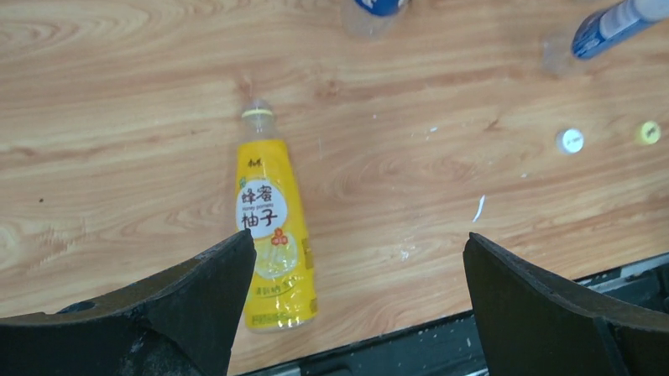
### If the robot collected items in top-down order as shown in the photo, which of the yellow bottle at pixel (x=280, y=305) or the white cap at pixel (x=569, y=138) would be collected earlier?
the white cap

### If the arm must grab whichever item is horizontally nearer the right edge of the image, which does it take, the yellow bottle at pixel (x=280, y=305) or the white cap at pixel (x=569, y=138)?
the white cap

### If the yellow bottle at pixel (x=280, y=305) is to end up where the white cap at pixel (x=569, y=138) is now, must it go left or right in the camera view?
right

### Turn the image a quarter turn anticlockwise: which of the white cap at pixel (x=569, y=138) or the yellow bottle at pixel (x=280, y=305) is then nearer the left-hand edge?
the white cap

